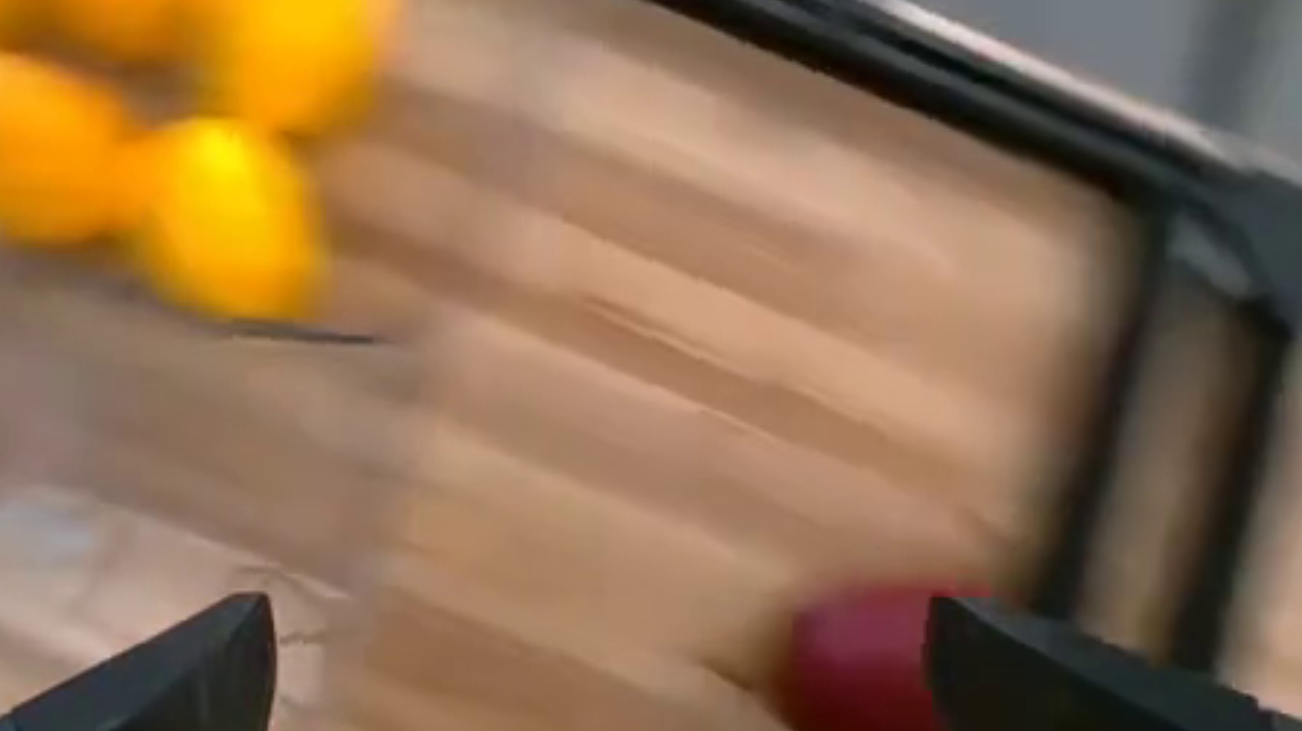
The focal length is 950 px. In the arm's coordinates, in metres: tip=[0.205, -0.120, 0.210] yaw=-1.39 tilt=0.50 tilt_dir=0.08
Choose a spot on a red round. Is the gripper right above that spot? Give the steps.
Red round: pixel (878, 680)
Going straight down, the gripper lands at: (526, 611)
Gap right in the image ≈ 0.108 m
Gap up in the image ≈ -0.020 m
Image right, in the arm's axes = (cos(yaw), sin(yaw)) = (cos(-1.39), sin(-1.39)) = (0.180, -0.984)
Image up, in the arm's axes = (-sin(yaw), cos(yaw)) = (0.984, 0.180)
Move = gap right × image right + gap up × image up = 0.108 × (0.180, -0.984) + (-0.020) × (0.984, 0.180) = (0.000, -0.110) m
Target = tip + move = (0.205, -0.120) + (0.000, -0.110) = (0.205, -0.230) m
Length of the move = √(0.000² + (-0.110)²) = 0.110 m
Lined up (within 0.02 m)? 0.110 ≥ 0.02, so no
